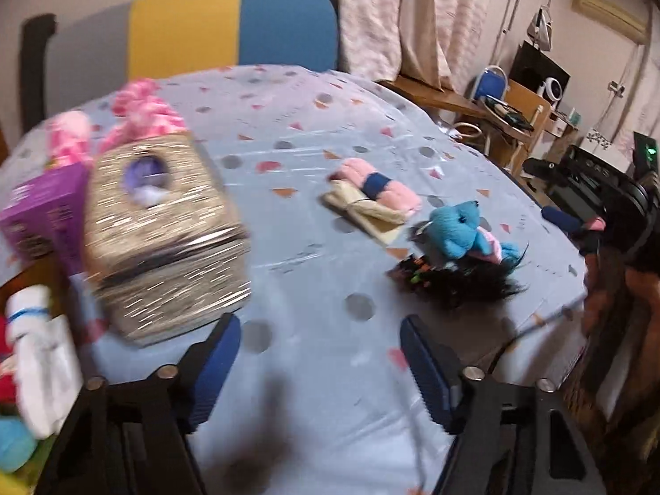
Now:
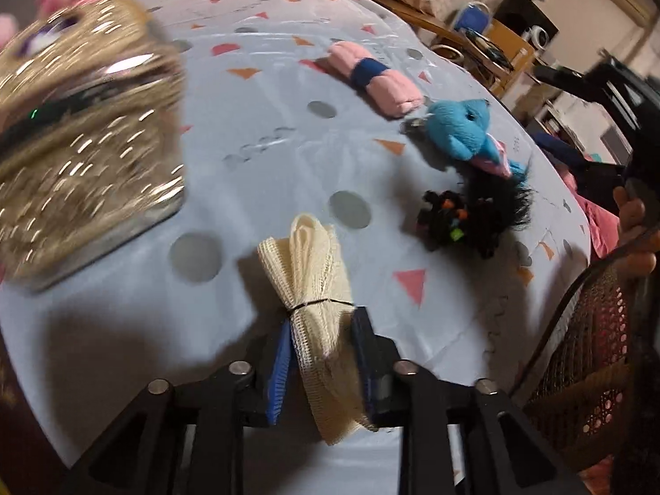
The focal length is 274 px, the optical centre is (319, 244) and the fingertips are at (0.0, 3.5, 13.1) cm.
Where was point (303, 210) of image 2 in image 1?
[326, 308]
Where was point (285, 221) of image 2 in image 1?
[315, 315]
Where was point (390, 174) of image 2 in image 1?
[393, 276]
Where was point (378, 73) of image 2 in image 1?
[382, 188]
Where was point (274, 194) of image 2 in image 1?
[308, 297]
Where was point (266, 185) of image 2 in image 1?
[302, 290]
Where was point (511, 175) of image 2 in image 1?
[502, 260]
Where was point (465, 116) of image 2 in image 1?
[458, 220]
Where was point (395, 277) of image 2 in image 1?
[389, 353]
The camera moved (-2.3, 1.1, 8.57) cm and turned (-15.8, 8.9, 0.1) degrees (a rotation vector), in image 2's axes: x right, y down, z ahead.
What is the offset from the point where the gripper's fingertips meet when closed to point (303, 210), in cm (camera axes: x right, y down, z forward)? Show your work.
In image 1: (326, 308)
Lens distortion: too large to triangulate
Estimated depth ~ 17.1 cm
Right of the camera = (x - centre x) * depth / focal length = (303 - 319) * 17.1 / 274 = -1.0 cm
Down from the camera = (y - centre y) * depth / focal length = (210 - 244) * 17.1 / 274 = -2.1 cm
From the fingertips = (right, down, depth) - fingertips = (-1.0, -2.1, 17.1) - (0.0, 3.5, 13.1) = (-1.0, -5.6, 4.0) cm
Between the fingers? no
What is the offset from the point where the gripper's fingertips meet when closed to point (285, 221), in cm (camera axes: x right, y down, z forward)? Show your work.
In image 1: (315, 315)
Lens distortion: too large to triangulate
Estimated depth ~ 16.3 cm
Right of the camera = (x - centre x) * depth / focal length = (285 - 319) * 16.3 / 274 = -2.0 cm
Down from the camera = (y - centre y) * depth / focal length = (221 - 244) * 16.3 / 274 = -1.4 cm
From the fingertips = (right, down, depth) - fingertips = (-2.0, -1.4, 16.3) - (0.0, 3.5, 13.1) = (-2.0, -4.9, 3.2) cm
Between the fingers? no
